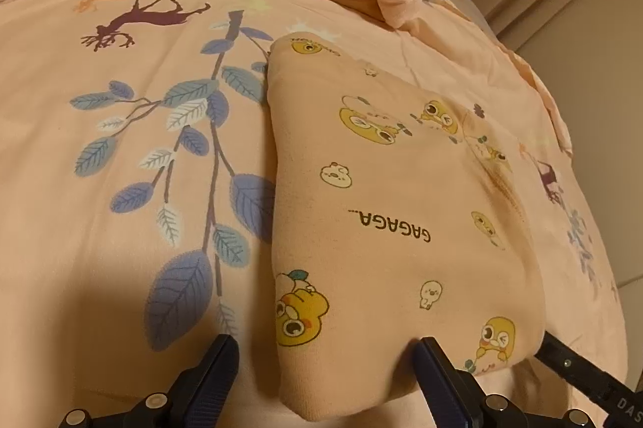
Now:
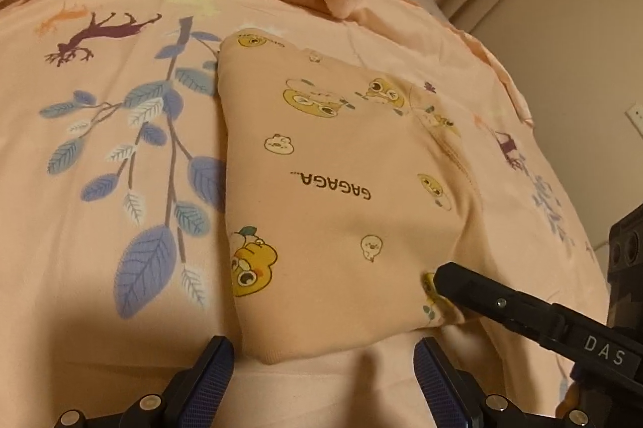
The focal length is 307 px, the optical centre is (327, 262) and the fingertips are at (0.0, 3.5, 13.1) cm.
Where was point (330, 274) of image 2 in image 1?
[382, 324]
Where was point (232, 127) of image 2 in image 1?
[284, 147]
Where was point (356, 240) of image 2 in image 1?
[415, 286]
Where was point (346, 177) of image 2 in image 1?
[407, 217]
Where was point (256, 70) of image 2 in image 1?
[312, 82]
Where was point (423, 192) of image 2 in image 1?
[478, 232]
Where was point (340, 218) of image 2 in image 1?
[399, 262]
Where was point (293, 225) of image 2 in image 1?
[348, 271]
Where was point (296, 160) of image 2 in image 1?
[355, 195]
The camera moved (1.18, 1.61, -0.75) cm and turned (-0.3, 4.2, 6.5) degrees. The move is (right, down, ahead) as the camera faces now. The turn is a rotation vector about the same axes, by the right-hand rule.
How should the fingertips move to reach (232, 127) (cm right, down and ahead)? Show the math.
Match in image 1: (284, 147)
Lens distortion: too large to triangulate
Estimated depth ~ 13.1 cm
Right of the camera ~ -4.5 cm
Down from the camera ~ -6.4 cm
Offset = (right, down, depth) - fingertips = (-4.5, -6.4, 13.1) - (0.0, 3.5, 13.1) = (-4.5, -9.9, 0.0) cm
Would the fingertips close on that exact spot? no
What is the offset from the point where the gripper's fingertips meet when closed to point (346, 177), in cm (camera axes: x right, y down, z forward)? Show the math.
Match in image 1: (407, 217)
Lens distortion: small
With the camera's turn undone = (407, 217) rotated by (0.3, -4.2, -6.5) degrees = (378, 209)
Parallax in x = 378 - 346 = 32 px
Pixels from centre = 378 - 327 = 51 px
Depth = (focal length * move right - pixels from centre * move ahead) / parallax = (307 * 1.18 - 51 * (-0.75)) / 32 = (362.26 - (-38.25)) / 32 = 400.51 / 32 = 12.5 cm
Right of the camera = (x - centre x) * depth / focal length = (346 - 327) * 12.5 / 307 = 0.8 cm
Down from the camera = (y - centre y) * depth / focal length = (177 - 262) * 12.5 / 307 = -3.5 cm
Offset = (right, down, depth) - fingertips = (0.8, -3.5, 12.5) - (0.0, 3.5, 13.1) = (0.8, -7.0, -0.6) cm
Would the fingertips close on that exact spot? no
